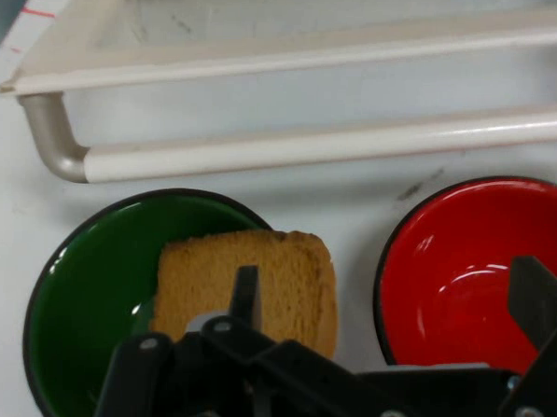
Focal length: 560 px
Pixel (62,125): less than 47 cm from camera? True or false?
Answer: True
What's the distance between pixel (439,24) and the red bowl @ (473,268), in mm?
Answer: 157 mm
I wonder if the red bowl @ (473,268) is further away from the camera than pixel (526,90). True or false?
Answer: False
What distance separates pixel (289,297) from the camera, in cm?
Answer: 27.2 cm
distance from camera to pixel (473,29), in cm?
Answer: 25.3 cm
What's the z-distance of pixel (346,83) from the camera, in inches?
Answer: 16.7 in
